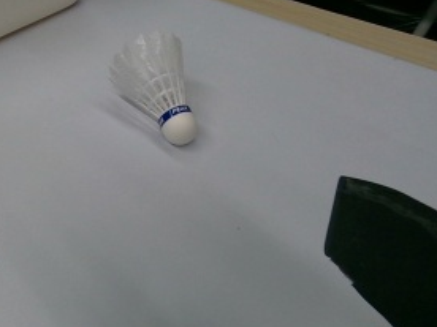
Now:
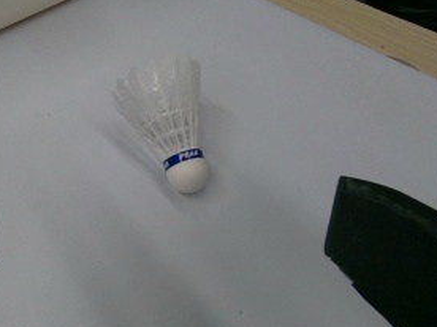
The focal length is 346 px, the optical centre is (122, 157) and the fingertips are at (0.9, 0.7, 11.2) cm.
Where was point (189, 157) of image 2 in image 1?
[179, 112]
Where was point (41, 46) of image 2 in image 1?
[38, 49]
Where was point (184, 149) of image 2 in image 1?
[175, 105]
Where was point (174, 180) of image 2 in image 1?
[168, 134]
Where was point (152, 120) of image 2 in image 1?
[146, 85]
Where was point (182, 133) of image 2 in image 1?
[172, 92]
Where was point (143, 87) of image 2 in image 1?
[136, 57]
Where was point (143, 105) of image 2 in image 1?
[137, 72]
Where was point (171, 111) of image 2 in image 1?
[161, 75]
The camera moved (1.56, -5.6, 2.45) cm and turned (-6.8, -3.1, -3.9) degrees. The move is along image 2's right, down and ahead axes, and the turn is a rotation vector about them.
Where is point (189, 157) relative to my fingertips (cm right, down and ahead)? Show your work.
Match in image 1: (179, 112)
Lens distortion: small
Corrected for the turn = (179, 112) rotated by (6.8, 3.1, 3.9) degrees = (204, 73)
Disparity in y = 73 - 157 = -84 px
Pixels from centre = 73 - 157 = -84 px
Depth = (focal length × move down - pixels from centre × move ahead) / disparity = (346 × (-5.6) - (-84) × 2.45) / (-84) = (-1937.6 - (-205.8)) / (-84) = -1731.8 / (-84) = 20.6 cm
Right of the camera = (x - centre x) × depth / focal length = (189 - 122) × 20.6 / 346 = 4.0 cm
Down from the camera = (y - centre y) × depth / focal length = (157 - 157) × 20.6 / 346 = 0.0 cm
From the fingertips = (right, down, depth) - fingertips = (4.0, 0.0, 20.6) - (0.9, 0.7, 11.2) = (3.1, -0.7, 9.4) cm
Between the fingers? no
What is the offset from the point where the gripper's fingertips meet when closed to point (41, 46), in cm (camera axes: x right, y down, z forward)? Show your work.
Match in image 1: (38, 49)
Lens distortion: small
Corrected for the turn = (38, 49) rotated by (6.8, 3.1, 3.9) degrees = (63, -2)
Disparity in y = -2 - 46 = -48 px
Pixels from centre = -2 - 157 = -159 px
Depth = (focal length × move down - pixels from centre × move ahead) / disparity = (346 × (-5.6) - (-159) × 2.45) / (-48) = (-1937.6 - (-389.55)) / (-48) = -1548.05 / (-48) = 32.3 cm
Right of the camera = (x - centre x) × depth / focal length = (41 - 122) × 32.3 / 346 = -7.6 cm
Down from the camera = (y - centre y) × depth / focal length = (46 - 157) × 32.3 / 346 = -10.4 cm
From the fingertips = (right, down, depth) - fingertips = (-7.6, -10.4, 32.3) - (0.9, 0.7, 11.2) = (-8.5, -11.1, 21.1) cm
Between the fingers? no
